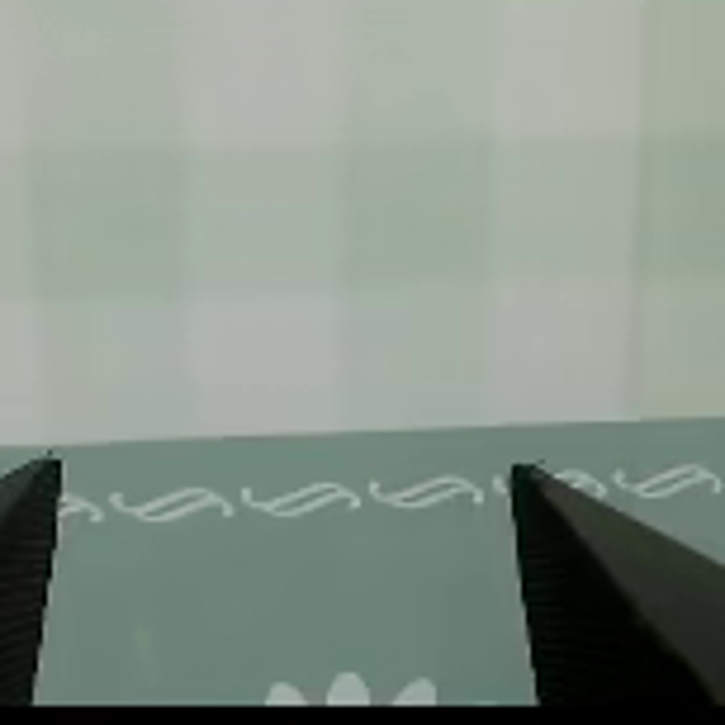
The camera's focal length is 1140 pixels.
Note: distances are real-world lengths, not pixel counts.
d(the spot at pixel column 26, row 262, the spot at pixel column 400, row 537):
13 cm
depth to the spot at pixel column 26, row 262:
28 cm
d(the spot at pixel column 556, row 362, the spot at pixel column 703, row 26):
10 cm
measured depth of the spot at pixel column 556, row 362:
31 cm
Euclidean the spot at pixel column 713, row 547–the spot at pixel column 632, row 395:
5 cm
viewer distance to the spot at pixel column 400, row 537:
32 cm
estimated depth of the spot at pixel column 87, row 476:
30 cm
